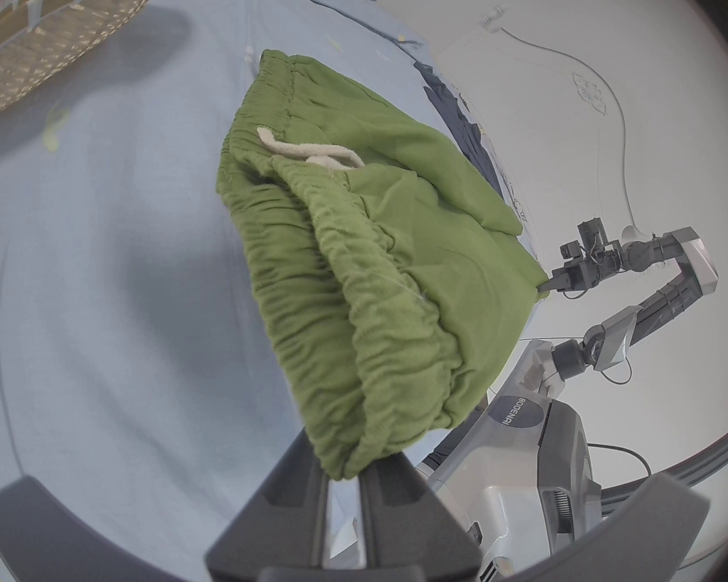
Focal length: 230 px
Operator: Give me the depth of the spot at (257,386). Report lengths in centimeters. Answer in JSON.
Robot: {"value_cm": 9.5}
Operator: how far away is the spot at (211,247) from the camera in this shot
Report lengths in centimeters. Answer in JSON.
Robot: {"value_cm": 9.8}
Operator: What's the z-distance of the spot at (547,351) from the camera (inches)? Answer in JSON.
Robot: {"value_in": 17.4}
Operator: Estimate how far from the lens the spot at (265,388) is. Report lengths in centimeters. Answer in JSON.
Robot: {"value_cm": 9.7}
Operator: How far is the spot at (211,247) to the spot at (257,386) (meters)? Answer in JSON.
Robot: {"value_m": 0.073}
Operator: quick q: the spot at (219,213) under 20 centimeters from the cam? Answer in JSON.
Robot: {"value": true}
